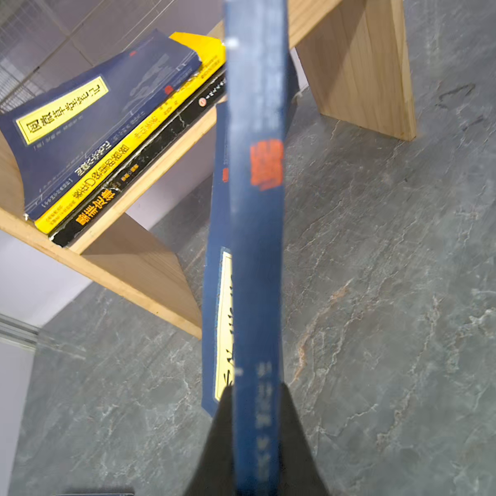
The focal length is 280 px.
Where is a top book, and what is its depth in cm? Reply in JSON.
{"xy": [91, 110], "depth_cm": 26.6}
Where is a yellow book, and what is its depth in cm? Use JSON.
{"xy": [209, 48], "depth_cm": 23.4}
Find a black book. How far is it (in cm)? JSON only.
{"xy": [209, 94], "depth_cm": 23.4}
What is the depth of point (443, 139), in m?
0.358
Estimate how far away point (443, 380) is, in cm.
23.5
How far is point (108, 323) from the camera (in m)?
0.531
